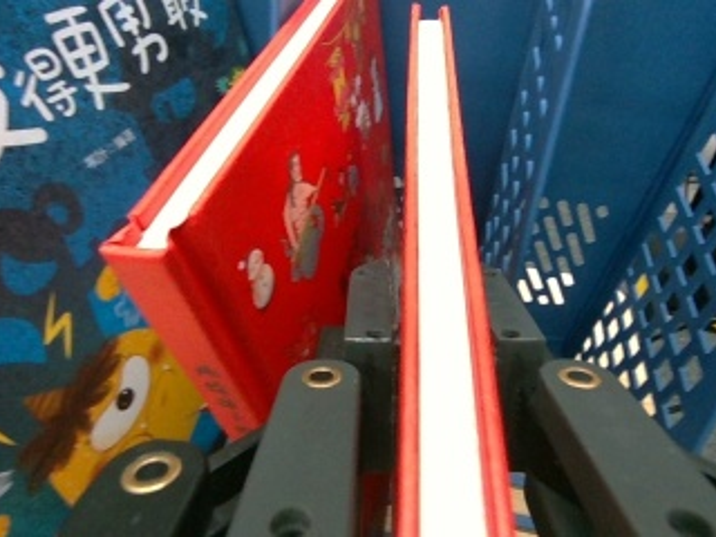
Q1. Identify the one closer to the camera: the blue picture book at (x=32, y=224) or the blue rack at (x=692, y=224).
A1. The blue picture book.

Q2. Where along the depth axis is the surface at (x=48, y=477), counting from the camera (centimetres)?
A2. About 16.4 centimetres.

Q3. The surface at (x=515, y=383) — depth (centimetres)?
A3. About 7.8 centimetres.

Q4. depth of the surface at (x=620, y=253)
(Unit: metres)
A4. About 0.267 metres.

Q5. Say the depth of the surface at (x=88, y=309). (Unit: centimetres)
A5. About 17.0 centimetres.

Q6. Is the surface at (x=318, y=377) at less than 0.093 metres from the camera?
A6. Yep.

